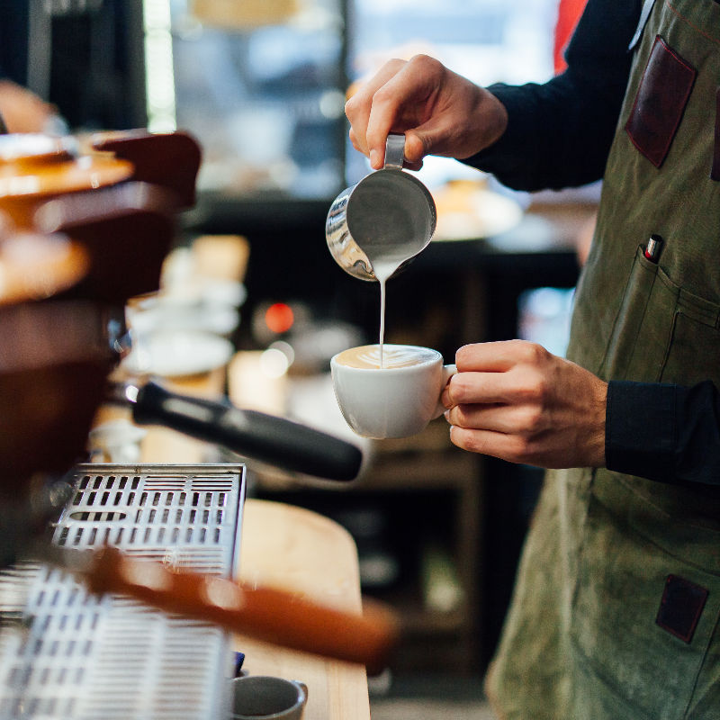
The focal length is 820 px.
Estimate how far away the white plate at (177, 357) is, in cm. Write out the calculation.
Edge pixels: (124, 359), (232, 349)
True size ≈ 25.4 cm
Apparent size = √((232 − 124)² + (359 − 349)²) = 108 px
Distance = focal length × true size ÷ apparent size = 820 × 25.4 ÷ 108 = 192.9 cm
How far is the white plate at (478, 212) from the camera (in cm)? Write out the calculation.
Edge pixels: (436, 211), (522, 211)
True size ≈ 27.9 cm
Apparent size = 522 − 436 = 86 px
Distance = focal length × true size ÷ apparent size = 820 × 27.9 ÷ 86 = 266.0 cm
